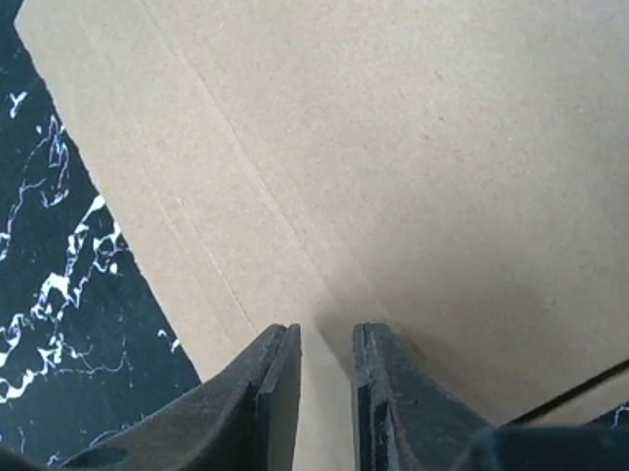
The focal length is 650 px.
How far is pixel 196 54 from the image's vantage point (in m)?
0.178

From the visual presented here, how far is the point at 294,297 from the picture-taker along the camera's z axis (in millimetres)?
165

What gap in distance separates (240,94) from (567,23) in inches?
3.23

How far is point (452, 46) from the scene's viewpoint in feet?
0.450

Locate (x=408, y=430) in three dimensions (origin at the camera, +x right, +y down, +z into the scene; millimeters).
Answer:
(12, 25, 81)

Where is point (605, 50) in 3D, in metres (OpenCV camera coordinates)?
(0.055, -0.035, 0.121)

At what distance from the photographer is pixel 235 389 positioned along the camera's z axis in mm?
99

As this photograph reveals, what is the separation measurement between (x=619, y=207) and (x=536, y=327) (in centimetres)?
3.0

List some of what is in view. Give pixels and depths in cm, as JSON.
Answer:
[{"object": "cardboard panel", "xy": [455, 110], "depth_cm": 13.8}]

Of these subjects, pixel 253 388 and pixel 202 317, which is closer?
pixel 253 388

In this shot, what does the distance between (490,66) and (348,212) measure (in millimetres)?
46

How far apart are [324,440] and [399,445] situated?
0.303 feet

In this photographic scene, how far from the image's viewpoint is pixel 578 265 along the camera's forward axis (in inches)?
4.97

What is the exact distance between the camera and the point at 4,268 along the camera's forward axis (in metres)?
0.314

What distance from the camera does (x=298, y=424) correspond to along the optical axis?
0.542ft

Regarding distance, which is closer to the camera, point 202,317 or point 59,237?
point 202,317

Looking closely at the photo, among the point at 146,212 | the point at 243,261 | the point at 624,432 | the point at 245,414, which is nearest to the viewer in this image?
the point at 624,432

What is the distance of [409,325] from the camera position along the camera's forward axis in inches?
5.79
